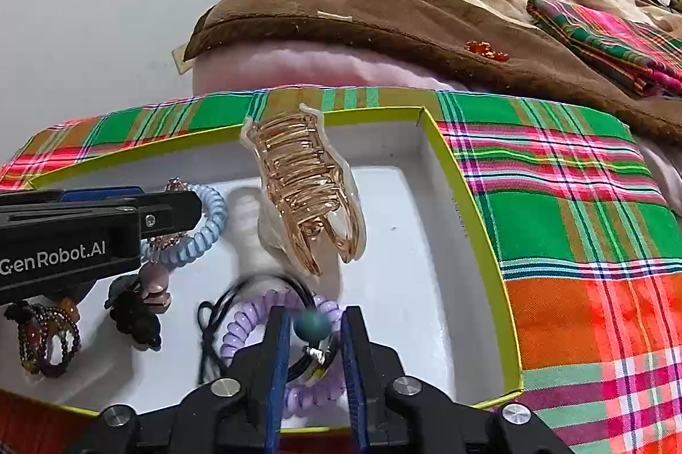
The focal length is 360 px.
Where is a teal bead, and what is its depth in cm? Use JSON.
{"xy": [309, 325], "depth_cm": 12.9}
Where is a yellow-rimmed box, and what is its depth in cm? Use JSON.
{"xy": [426, 283], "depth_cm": 14.8}
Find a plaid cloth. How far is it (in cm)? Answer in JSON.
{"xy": [584, 238], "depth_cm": 14.7}
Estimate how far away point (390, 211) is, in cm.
17.6
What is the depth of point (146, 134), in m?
0.27
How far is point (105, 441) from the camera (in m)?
0.05
